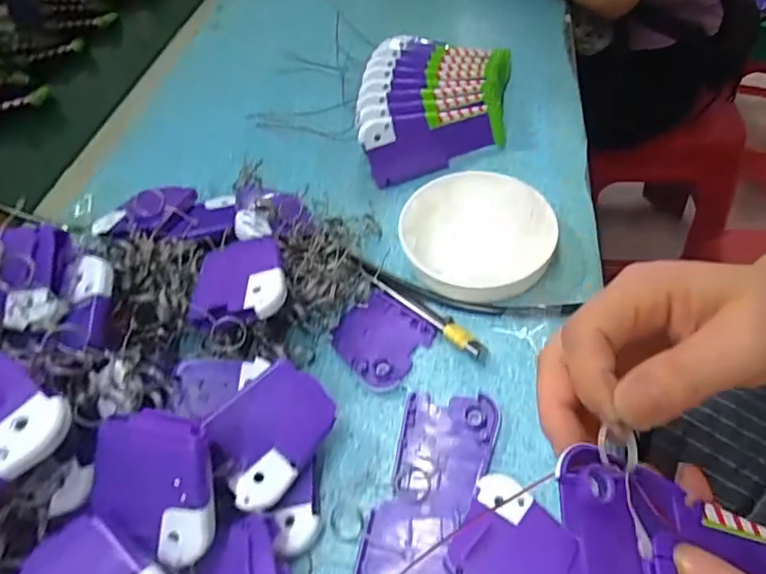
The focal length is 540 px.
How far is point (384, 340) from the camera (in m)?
0.340
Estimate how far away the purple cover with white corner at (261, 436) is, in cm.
27.4
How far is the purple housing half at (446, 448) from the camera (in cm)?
29.7
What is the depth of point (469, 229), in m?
0.371
